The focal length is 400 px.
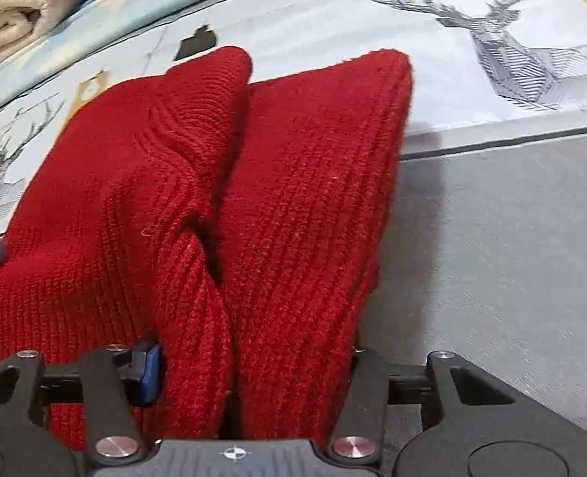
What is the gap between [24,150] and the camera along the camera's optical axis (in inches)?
18.20

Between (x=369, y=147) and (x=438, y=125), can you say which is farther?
(x=438, y=125)

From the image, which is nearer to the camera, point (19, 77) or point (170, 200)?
point (170, 200)

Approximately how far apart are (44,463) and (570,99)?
0.316m

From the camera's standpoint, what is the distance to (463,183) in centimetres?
22.1

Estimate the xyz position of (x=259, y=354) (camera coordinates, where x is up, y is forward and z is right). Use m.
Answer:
(-0.034, 0.114, -0.009)

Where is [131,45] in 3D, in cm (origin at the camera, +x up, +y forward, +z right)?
(27.6, 49.1, -22.2)

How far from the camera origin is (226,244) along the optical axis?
0.132 meters

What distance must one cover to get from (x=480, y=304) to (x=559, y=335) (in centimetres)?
4.6

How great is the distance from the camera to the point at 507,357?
0.552ft

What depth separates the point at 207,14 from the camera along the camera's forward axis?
45.1cm

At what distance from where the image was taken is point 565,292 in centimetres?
17.1

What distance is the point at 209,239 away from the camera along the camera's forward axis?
13.4 centimetres

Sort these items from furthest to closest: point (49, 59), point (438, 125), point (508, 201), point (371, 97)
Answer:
point (49, 59) → point (438, 125) → point (508, 201) → point (371, 97)

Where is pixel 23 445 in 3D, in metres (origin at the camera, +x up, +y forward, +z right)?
(-0.034, 0.048, -0.042)

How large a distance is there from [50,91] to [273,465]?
67.1cm

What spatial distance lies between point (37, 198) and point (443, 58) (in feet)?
0.968

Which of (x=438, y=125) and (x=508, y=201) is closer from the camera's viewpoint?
(x=508, y=201)

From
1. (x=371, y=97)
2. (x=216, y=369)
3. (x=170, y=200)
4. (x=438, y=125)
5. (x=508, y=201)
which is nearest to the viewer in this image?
(x=216, y=369)

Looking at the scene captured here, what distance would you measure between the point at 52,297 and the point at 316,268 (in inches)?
4.44

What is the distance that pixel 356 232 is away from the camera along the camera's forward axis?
12.9cm

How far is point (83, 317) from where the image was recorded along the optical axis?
14.5 centimetres
